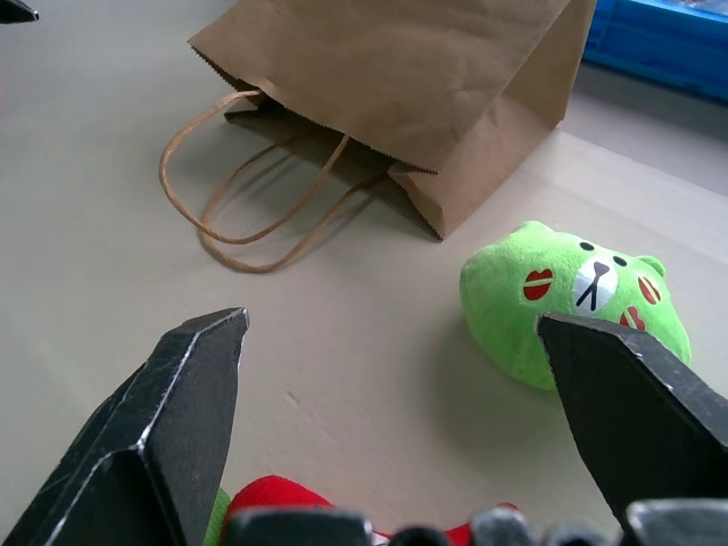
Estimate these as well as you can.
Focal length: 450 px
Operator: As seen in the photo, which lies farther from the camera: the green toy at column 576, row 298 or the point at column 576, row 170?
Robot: The point at column 576, row 170.
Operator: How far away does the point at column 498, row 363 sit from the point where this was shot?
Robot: About 20.1 centimeters.
